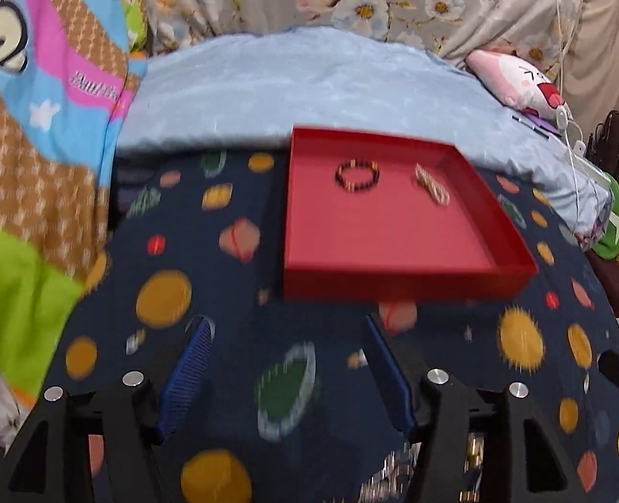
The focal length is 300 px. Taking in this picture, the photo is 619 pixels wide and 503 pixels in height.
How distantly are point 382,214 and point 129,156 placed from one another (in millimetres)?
365

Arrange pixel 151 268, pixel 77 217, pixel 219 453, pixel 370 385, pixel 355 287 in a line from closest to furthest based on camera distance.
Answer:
1. pixel 219 453
2. pixel 370 385
3. pixel 355 287
4. pixel 151 268
5. pixel 77 217

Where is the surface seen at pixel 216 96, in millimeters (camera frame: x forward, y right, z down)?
(457, -162, -277)

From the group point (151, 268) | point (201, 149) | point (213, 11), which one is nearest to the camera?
point (151, 268)

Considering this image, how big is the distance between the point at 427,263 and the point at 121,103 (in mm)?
547

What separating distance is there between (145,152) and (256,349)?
33.2 cm

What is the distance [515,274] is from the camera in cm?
22.6

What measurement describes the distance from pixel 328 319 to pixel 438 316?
3.98 inches

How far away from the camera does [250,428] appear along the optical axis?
0.172m

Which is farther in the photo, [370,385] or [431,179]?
[431,179]

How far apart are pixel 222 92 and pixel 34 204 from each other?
379 millimetres

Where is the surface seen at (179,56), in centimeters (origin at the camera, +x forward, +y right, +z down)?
(68.2, -37.9, -58.9)

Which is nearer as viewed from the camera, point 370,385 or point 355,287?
point 370,385

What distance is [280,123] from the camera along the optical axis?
0.400 meters

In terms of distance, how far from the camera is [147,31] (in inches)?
27.18

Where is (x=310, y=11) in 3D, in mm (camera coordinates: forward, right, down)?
(825, 28, -884)

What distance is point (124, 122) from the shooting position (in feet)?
1.258

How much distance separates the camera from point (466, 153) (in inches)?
16.59

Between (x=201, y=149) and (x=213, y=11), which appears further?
(x=213, y=11)

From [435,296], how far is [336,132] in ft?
0.816

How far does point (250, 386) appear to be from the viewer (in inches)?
7.59

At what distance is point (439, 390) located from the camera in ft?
0.232

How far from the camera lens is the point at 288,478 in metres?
0.150
